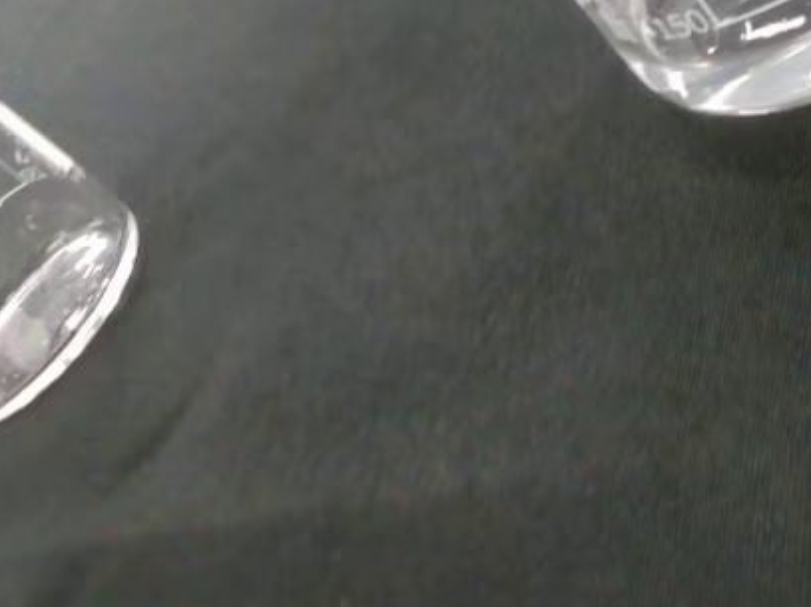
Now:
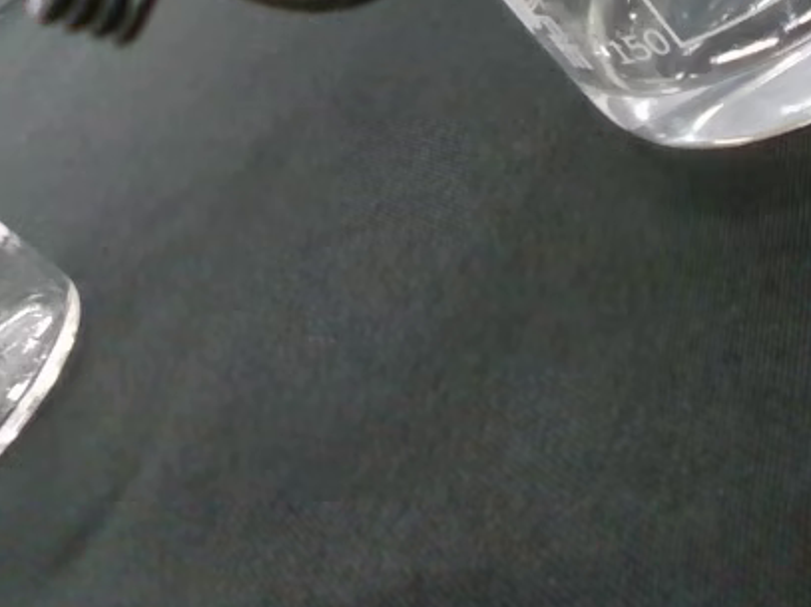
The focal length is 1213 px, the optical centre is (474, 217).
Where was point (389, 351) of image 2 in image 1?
[439, 286]
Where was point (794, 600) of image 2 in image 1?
[799, 505]
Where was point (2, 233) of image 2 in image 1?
[68, 164]
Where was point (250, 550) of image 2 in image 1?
[313, 457]
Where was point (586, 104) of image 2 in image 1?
[623, 68]
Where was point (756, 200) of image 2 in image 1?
[778, 163]
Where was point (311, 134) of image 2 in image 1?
[359, 81]
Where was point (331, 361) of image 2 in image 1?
[384, 293]
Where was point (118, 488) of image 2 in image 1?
[185, 401]
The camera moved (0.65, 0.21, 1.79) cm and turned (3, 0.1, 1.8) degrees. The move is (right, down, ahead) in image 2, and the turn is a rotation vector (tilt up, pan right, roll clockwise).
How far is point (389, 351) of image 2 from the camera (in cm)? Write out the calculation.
In image 1: (439, 286)
Lens distortion: small
With the camera's turn undone = (439, 286) rotated by (-3, -0.1, -1.8) degrees = (440, 351)
Disparity in x = 440 - 389 = 51 px
Pixels from centre = 440 - 474 = -34 px
Depth = (focal length × move right - pixels from centre × move ahead) / disparity = (1213 × 0.65 - (-34) × 1.79) / 51 = (788.45 - (-60.86)) / 51 = 849.31 / 51 = 16.7 cm
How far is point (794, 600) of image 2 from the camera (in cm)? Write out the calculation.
In image 1: (799, 505)
Lens distortion: small
With the camera's turn undone = (799, 505) rotated by (-3, -0.1, -1.8) degrees = (811, 562)
Disparity in y = 562 - 600 = -38 px
Pixels from centre = 562 - 217 = 345 px
Depth = (focal length × move down - pixels from centre × move ahead) / disparity = (1213 × 0.21 - 345 × 1.79) / (-38) = (254.73 - 617.55) / (-38) = -362.82 / (-38) = 9.5 cm
